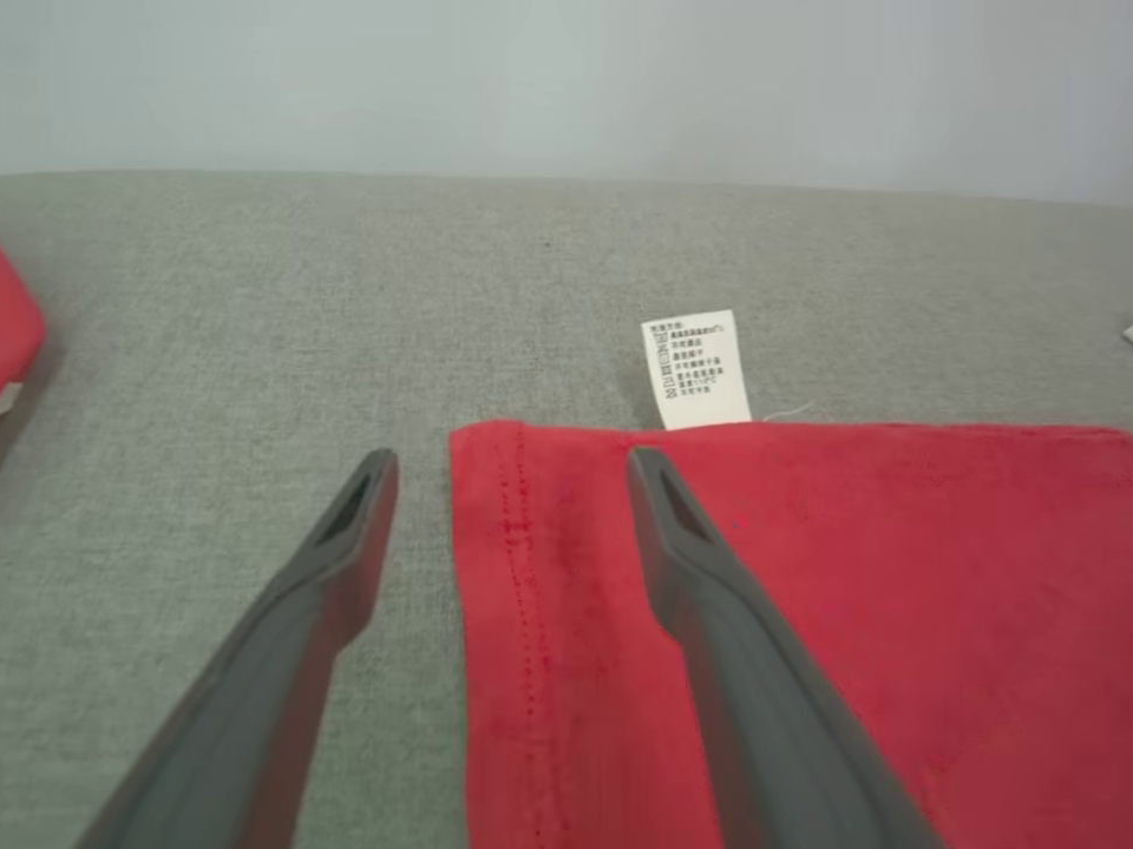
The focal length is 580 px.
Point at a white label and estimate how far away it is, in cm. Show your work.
Location: (692, 340)
Edge pixels: (686, 316), (705, 425)
Apparent size = √((705 - 686)² + (425 - 316)²) = 111 px
Actual size ≈ 3.0 cm
Depth = focal length × actual size / apparent size = 580 × 3.0 / 111 = 15.7 cm
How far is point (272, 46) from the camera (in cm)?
33.6
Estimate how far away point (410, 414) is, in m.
0.161
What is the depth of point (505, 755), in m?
0.106
